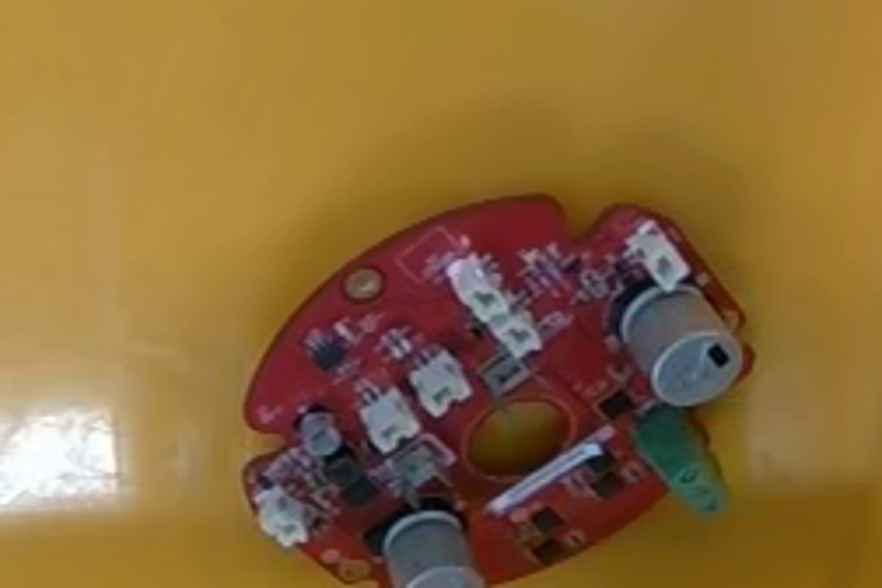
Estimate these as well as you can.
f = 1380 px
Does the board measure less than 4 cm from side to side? no
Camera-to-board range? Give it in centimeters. 24.8
